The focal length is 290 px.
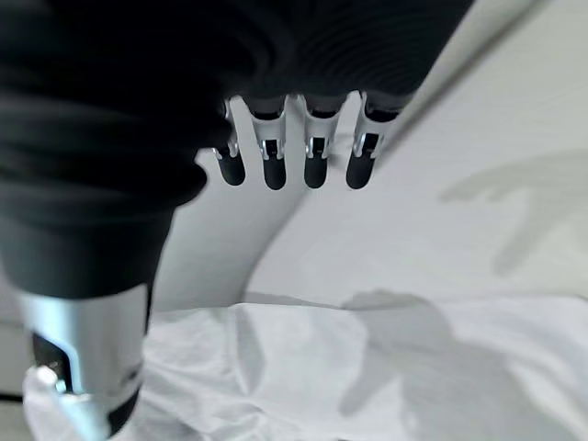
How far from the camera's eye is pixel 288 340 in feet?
0.891

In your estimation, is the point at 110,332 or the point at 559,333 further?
the point at 559,333

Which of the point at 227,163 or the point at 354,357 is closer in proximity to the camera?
the point at 227,163

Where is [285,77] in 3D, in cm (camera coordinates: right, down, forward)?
(0.1, -3.6, 6.6)

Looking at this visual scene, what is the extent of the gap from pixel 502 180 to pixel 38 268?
264 mm

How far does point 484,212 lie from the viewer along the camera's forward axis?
0.212 m

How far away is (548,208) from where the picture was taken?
186 millimetres

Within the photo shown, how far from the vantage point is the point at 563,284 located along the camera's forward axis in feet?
0.548

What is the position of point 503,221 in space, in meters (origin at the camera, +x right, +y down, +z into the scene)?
(0.154, -0.008, 0.201)

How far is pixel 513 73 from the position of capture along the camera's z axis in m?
0.237

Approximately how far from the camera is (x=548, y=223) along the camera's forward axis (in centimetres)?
18.3

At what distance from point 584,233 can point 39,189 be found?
9.84 inches

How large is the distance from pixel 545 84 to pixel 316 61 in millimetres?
254

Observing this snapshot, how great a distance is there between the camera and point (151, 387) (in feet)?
0.914

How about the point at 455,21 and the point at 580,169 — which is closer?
the point at 455,21

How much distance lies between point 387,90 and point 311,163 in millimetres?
116

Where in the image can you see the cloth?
(367, 385)

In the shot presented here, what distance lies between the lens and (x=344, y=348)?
24.0 cm
